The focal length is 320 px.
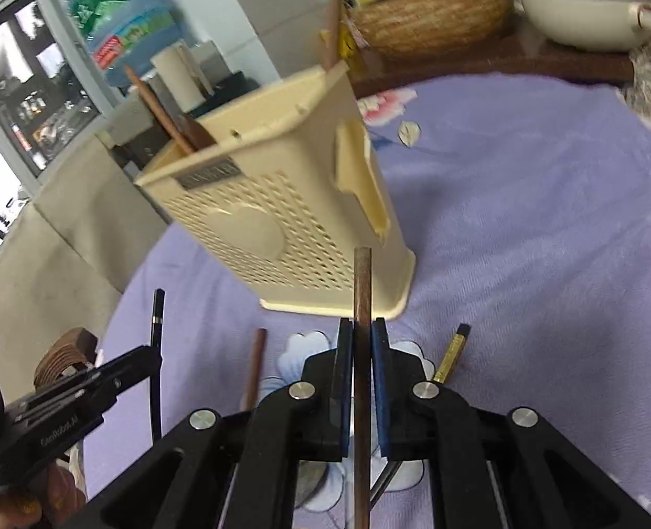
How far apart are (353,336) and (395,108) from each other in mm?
407

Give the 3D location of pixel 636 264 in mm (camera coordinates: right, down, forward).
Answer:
(197, 4, 134)

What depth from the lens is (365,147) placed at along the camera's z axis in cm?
17.0

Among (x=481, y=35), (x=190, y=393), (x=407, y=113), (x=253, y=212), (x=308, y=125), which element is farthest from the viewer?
(x=481, y=35)

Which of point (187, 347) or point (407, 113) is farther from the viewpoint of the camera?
point (407, 113)

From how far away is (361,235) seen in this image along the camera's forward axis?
0.169m

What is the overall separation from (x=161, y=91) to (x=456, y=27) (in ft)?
2.221

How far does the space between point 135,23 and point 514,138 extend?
2.924ft

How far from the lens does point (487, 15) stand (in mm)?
416

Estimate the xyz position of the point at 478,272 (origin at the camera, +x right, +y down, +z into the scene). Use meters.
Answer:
(0.104, 0.007, 0.205)

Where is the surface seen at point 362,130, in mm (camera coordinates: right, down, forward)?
(19, -73, 165)

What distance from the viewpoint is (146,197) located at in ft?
3.187

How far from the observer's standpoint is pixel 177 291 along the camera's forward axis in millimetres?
372

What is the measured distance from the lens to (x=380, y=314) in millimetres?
222

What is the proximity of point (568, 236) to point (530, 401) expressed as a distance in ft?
0.382

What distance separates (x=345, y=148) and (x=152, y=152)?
858 mm

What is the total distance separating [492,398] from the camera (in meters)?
0.151

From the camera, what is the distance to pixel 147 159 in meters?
0.833

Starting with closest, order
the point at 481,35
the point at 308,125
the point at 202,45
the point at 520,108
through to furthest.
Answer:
the point at 308,125
the point at 520,108
the point at 481,35
the point at 202,45

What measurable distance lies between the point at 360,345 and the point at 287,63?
0.862 m

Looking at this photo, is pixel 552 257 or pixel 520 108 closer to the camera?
pixel 552 257

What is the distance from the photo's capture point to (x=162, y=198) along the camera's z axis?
0.189 m

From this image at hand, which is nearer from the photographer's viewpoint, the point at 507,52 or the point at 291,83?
the point at 291,83
